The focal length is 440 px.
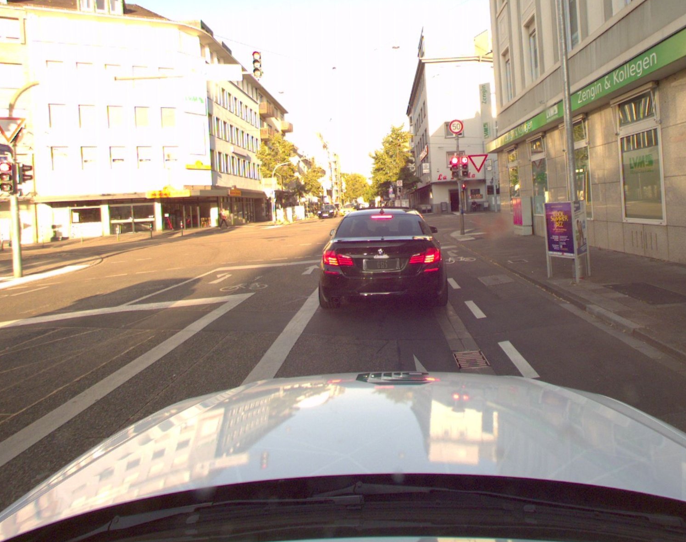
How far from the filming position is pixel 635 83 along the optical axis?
731 cm

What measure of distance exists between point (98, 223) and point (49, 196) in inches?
139

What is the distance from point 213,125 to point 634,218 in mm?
36435

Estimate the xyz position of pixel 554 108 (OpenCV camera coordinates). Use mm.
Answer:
(5508, -4131, 10580)

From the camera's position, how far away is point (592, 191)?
33.1ft

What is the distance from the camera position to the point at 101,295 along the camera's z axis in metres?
9.10

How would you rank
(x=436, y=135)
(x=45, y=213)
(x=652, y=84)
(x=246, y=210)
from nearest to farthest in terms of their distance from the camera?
(x=652, y=84) → (x=45, y=213) → (x=436, y=135) → (x=246, y=210)

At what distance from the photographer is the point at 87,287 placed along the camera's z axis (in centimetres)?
1057

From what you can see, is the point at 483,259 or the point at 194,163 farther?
the point at 194,163

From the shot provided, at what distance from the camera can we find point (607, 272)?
7.28 meters

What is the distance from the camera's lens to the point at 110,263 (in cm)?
1579

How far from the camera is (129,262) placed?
15729 millimetres

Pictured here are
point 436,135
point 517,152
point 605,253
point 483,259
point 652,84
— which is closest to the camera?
point 652,84

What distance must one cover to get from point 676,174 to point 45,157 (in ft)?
124

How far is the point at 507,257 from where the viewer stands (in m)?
10.1

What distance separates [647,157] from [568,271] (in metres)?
2.83

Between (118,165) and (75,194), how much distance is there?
343 centimetres

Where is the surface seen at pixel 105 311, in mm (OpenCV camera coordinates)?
(-3604, 554, 7417)

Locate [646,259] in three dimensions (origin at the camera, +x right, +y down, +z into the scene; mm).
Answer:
(5773, -206, 7978)

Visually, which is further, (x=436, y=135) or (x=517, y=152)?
(x=436, y=135)

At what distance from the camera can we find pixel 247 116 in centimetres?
4865

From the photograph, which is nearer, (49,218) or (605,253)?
(605,253)

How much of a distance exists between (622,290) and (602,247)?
4.60 meters
